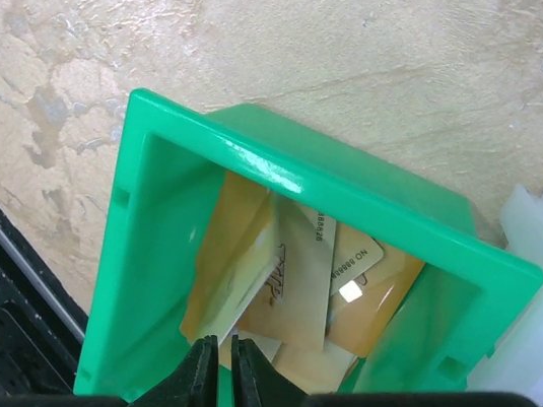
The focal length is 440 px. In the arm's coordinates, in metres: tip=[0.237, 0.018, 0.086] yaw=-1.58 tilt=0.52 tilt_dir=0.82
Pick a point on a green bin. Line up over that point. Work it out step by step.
Green bin: at (475, 285)
Where the gripper would land: (282, 269)
Error right in the image: about 0.070 m
Error up in the image: about 0.035 m (measured parallel to the ground, though from here the point appears below the landing spot)
Image right, in the arm's axes = (cos(yaw), sin(yaw)) = (cos(-1.58), sin(-1.58)) = (-0.009, -1.000)
Image up, in the arm's axes = (-sin(yaw), cos(yaw)) = (1.000, -0.009)
Move = error right * image right + error up * image up = 0.070 * (-0.009, -1.000) + 0.035 * (1.000, -0.009) = (0.034, -0.070) m
New position = tip + move = (0.237, 0.018) + (0.034, -0.070) = (0.271, -0.052) m
Length of the move = sqrt(0.034^2 + (-0.070)^2) = 0.078 m
Lined up before moving (within 0.02 m)? 0.078 >= 0.02, so no
